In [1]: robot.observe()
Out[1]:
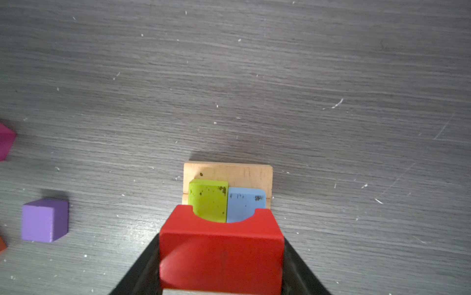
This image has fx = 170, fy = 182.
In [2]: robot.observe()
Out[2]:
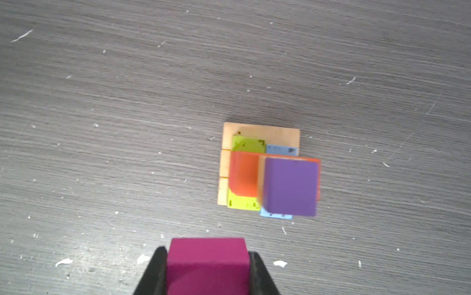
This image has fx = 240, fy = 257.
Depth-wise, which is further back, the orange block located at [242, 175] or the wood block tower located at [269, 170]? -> The orange block
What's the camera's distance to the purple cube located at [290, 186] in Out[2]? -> About 14.3 centimetres
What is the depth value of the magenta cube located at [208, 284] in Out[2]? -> About 8.5 centimetres
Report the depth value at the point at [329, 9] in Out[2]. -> About 24.5 centimetres
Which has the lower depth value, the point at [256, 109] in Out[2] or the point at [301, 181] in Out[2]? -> The point at [301, 181] in Out[2]
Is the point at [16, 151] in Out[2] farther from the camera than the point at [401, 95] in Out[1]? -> Yes
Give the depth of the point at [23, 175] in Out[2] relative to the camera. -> About 22.1 centimetres
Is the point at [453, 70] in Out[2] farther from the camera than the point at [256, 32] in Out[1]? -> Yes
